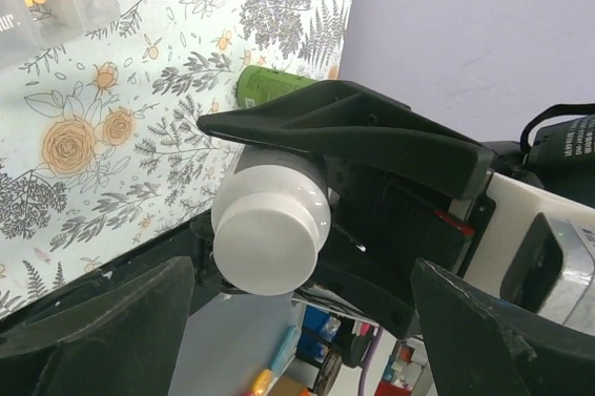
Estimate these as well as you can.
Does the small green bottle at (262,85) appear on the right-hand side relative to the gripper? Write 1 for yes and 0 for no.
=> 0
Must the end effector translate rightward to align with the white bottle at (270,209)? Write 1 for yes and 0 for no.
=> 0
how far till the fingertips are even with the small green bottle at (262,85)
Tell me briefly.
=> 0.290 m along the approach axis.
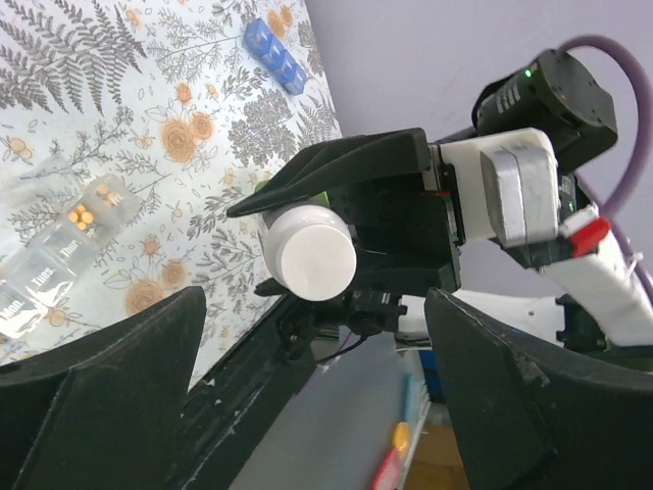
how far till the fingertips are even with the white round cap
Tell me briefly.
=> 0.042 m along the approach axis.
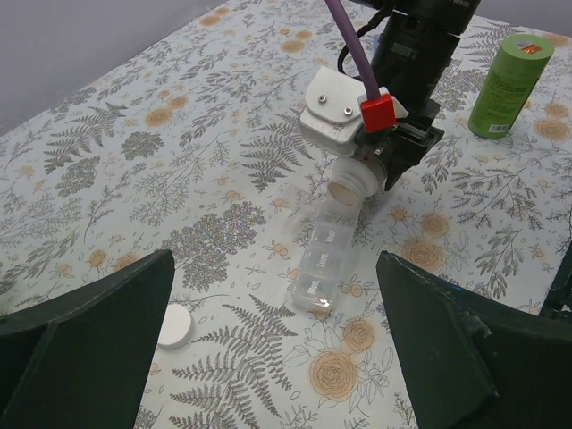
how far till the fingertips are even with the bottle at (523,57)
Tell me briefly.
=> 0.270 m along the approach axis.
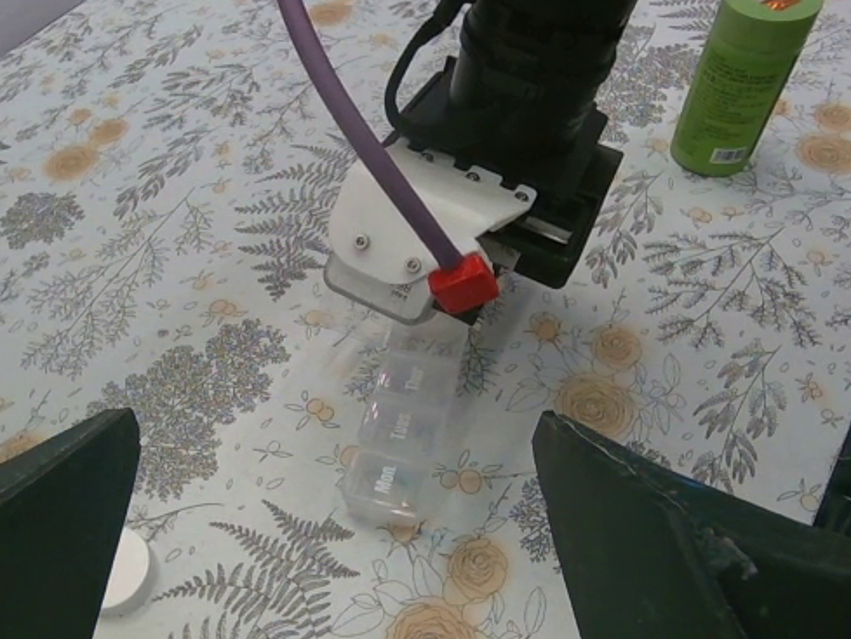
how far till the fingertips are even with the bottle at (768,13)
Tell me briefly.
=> 0.286 m along the approach axis.
